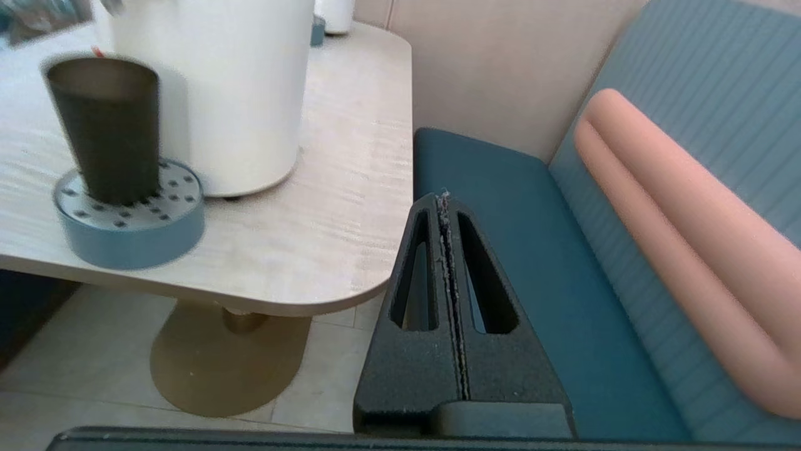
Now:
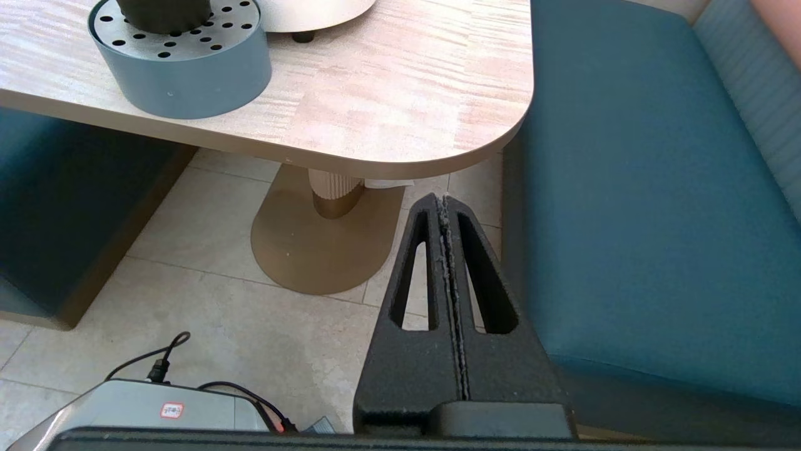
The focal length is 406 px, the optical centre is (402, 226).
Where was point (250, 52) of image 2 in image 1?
[191, 219]
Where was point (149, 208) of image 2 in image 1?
[31, 331]
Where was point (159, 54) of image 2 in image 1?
[116, 223]
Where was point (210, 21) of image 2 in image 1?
[158, 193]
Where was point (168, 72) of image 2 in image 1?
[125, 240]
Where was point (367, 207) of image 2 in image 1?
[279, 323]
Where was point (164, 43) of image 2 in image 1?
[119, 213]
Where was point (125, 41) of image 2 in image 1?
[86, 213]
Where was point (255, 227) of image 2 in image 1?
[156, 347]
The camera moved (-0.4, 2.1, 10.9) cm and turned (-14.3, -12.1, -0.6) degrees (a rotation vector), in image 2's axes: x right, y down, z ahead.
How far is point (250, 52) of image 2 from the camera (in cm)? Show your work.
Match in image 1: (191, 219)
Lens distortion: small
Without the rotation = (191, 219) rotated by (14.3, 12.1, 0.6) degrees = (286, 118)
Disparity in y = 118 − 52 = 66 px
Pixels from centre = 118 − 226 = -108 px
Depth = (focal length × move down − pixels from centre × move ahead) / disparity = (406 × 2.1 − (-108) × 10.9) / 66 = (852.6 − (-1177.2)) / 66 = 2029.8 / 66 = 30.8 cm
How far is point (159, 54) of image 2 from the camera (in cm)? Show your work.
Match in image 1: (116, 223)
Lens distortion: small
Without the rotation = (116, 223) rotated by (14.3, 12.1, 0.6) degrees = (223, 123)
Disparity in y = 123 − 54 = 69 px
Pixels from centre = 123 − 226 = -103 px
Depth = (focal length × move down − pixels from centre × move ahead) / disparity = (406 × 2.1 − (-103) × 10.9) / 69 = (852.6 − (-1122.7)) / 69 = 1975.3 / 69 = 28.6 cm
